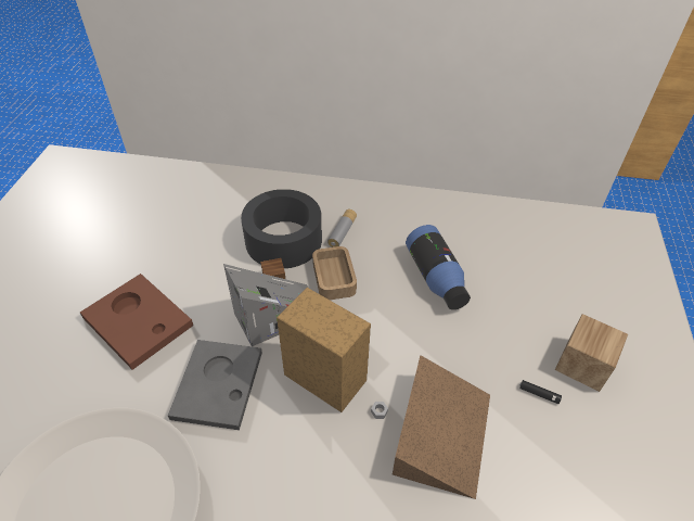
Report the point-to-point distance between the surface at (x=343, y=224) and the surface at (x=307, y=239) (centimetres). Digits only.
7.5
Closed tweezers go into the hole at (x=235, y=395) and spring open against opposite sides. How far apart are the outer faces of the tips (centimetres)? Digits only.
1.4
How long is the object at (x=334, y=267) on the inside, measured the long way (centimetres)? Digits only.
6.2
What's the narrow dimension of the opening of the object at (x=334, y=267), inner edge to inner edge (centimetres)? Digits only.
3.8
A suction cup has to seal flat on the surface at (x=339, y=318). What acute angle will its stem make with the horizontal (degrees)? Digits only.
90
